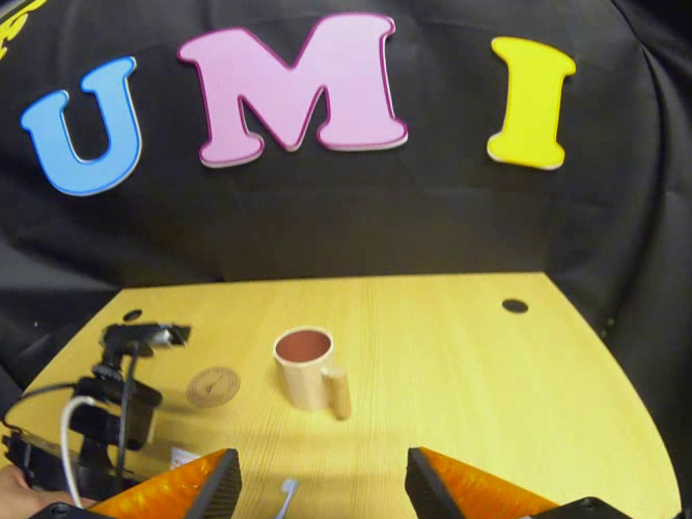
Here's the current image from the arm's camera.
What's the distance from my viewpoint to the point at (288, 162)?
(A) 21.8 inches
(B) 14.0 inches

A

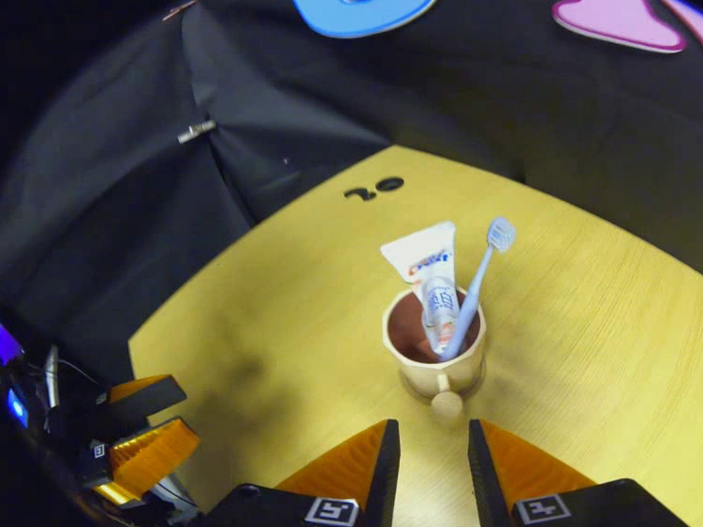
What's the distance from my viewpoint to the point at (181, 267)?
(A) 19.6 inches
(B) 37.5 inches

B

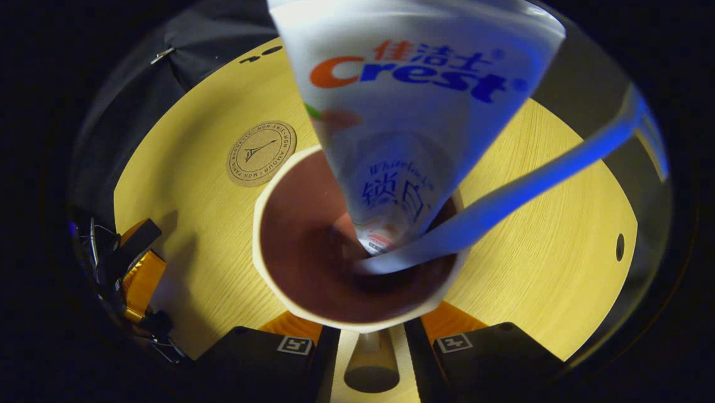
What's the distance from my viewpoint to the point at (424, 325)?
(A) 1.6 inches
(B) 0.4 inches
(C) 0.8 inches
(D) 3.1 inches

D

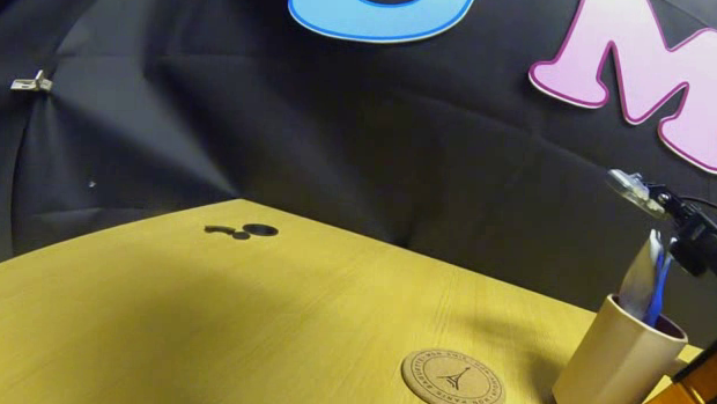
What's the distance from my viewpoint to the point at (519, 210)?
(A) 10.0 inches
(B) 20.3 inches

B

